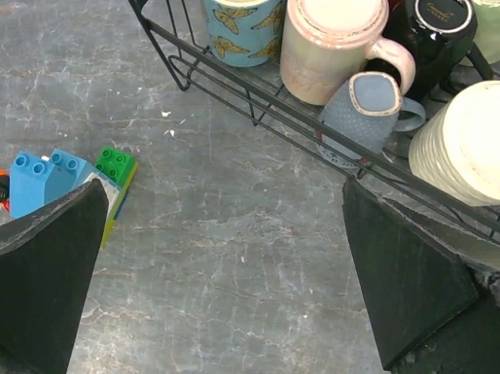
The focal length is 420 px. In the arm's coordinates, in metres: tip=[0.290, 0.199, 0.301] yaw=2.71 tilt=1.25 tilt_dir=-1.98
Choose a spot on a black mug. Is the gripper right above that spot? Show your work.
Black mug: pixel (431, 23)
Where the gripper would land: (249, 262)
Error right in the image ≈ 0.159 m
Error up in the image ≈ 0.177 m
Image right, in the arm's axes = (cos(yaw), sin(yaw)) = (cos(2.71), sin(2.71)) = (-0.908, 0.418)
Image up, in the arm's axes = (-sin(yaw), cos(yaw)) = (-0.418, -0.908)
Move = error right · image right + error up · image up = 0.159 · (-0.908, 0.418) + 0.177 · (-0.418, -0.908) = (-0.218, -0.094) m
Goal = tip + move = (0.290, 0.199) + (-0.218, -0.094) = (0.072, 0.105) m
Distance to move = √((-0.218)² + (-0.094)²) = 0.237 m
Lined up (within 0.02 m)? 0.237 ≥ 0.02, so no
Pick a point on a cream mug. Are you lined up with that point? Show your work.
Cream mug: pixel (491, 146)
Where the gripper would land: (249, 262)
Error right in the image ≈ 0.196 m
Error up in the image ≈ 0.076 m
Image right, in the arm's axes = (cos(yaw), sin(yaw)) = (cos(2.71), sin(2.71)) = (-0.908, 0.418)
Image up, in the arm's axes = (-sin(yaw), cos(yaw)) = (-0.418, -0.908)
Move = error right · image right + error up · image up = 0.196 · (-0.908, 0.418) + 0.076 · (-0.418, -0.908) = (-0.210, 0.013) m
Goal = tip + move = (0.290, 0.199) + (-0.210, 0.013) = (0.080, 0.212) m
Distance to move = √((-0.210)² + 0.013²) = 0.210 m
Lined up (within 0.02 m)? 0.210 ≥ 0.02, so no
